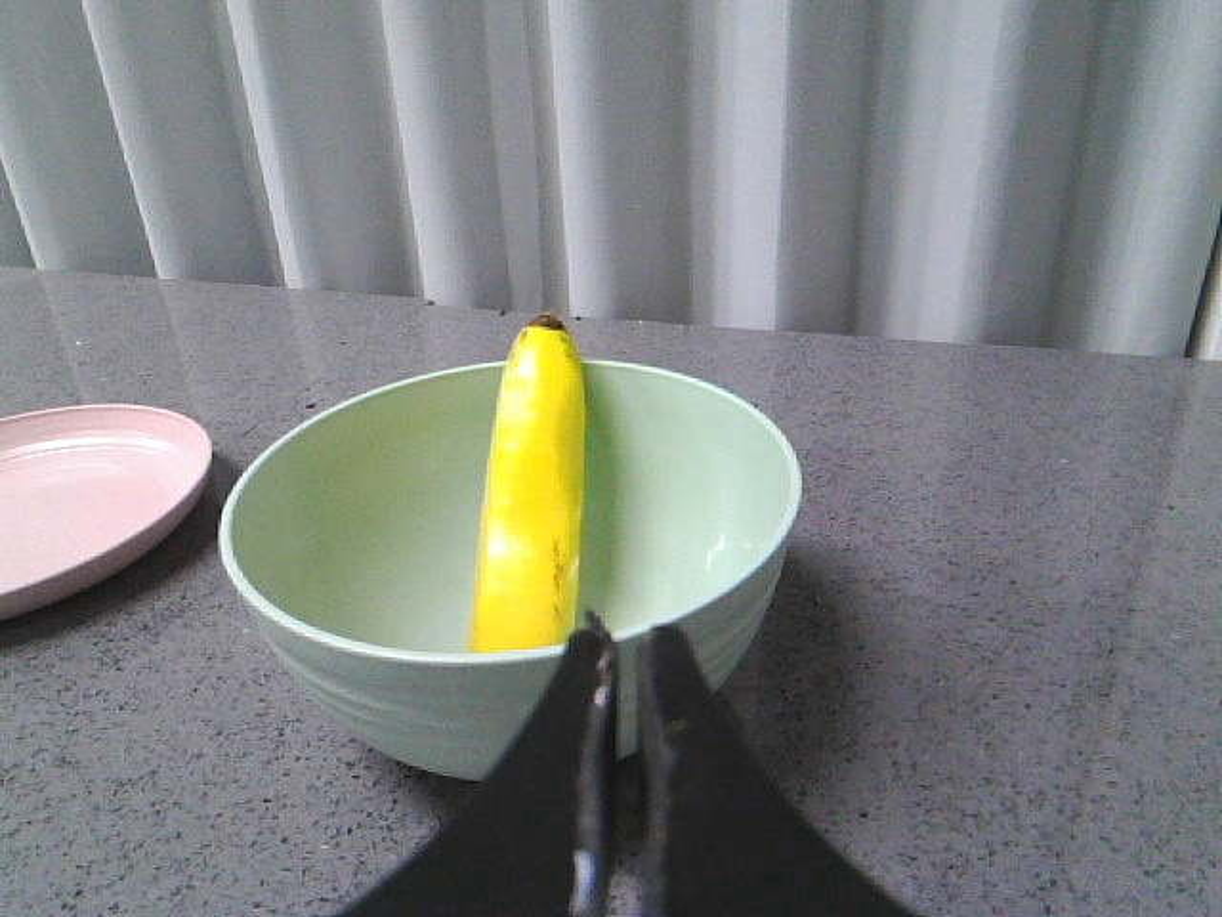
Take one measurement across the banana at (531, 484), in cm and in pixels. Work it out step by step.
Actual size: about 3.8 cm
Endpoints: (488, 481), (583, 489)
Size in the image = sqrt((583 - 488)^2 + (489 - 481)^2) = 95 px
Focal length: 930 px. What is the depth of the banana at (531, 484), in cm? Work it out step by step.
Distance = focal length * actual size / size in the image = 930 * 3.8 / 95 = 37.2 cm
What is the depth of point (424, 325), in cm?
73.7
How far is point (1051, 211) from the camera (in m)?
0.616
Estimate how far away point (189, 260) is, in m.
0.869
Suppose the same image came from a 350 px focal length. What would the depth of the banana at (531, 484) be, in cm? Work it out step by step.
Distance = focal length * actual size / size in the image = 350 * 3.8 / 95 = 14.0 cm
